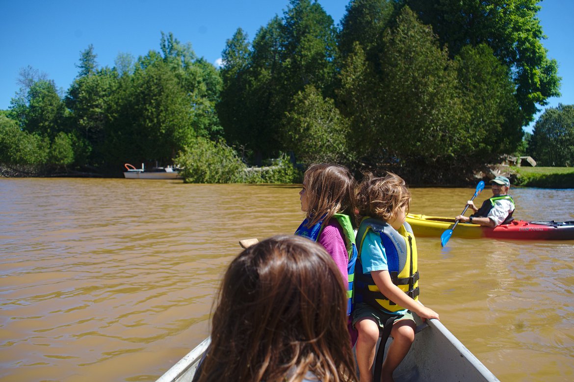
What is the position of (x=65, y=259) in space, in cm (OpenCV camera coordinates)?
(-291, 90, 623)

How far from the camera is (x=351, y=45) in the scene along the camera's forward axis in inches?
1205

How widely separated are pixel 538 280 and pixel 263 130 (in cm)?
3158

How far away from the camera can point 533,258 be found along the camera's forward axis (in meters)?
6.65

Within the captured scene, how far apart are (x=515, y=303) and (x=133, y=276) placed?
4046mm

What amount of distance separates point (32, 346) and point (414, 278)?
287 centimetres

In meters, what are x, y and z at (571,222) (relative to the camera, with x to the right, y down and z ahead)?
(4.77, 0.53, 7.94)

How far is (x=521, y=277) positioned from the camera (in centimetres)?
559

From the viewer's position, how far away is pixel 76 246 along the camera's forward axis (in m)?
7.12

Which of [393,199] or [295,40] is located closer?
[393,199]

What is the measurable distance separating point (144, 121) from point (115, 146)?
3.97 metres

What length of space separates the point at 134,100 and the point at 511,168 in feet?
96.2

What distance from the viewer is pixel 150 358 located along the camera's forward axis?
3375 mm

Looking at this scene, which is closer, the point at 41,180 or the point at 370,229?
the point at 370,229

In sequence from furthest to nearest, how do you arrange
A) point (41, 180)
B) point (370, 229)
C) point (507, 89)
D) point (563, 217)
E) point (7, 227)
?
point (41, 180) → point (507, 89) → point (563, 217) → point (7, 227) → point (370, 229)

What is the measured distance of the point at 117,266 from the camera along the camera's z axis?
5.87 m

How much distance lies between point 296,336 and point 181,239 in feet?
22.5

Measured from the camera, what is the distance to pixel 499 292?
5.01 meters

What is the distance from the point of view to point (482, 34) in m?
24.8

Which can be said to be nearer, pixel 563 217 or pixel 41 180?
pixel 563 217

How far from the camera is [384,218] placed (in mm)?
2578

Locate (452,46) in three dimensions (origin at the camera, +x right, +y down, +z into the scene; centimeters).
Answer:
(885, -771, 2533)

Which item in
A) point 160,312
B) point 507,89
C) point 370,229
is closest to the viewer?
point 370,229
